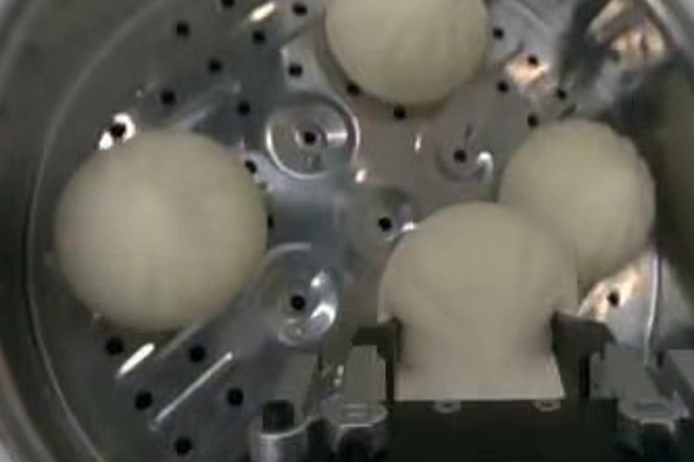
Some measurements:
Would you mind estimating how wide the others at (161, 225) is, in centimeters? Approximately 7.1 cm
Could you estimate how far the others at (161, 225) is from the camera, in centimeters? Approximately 23.0 cm
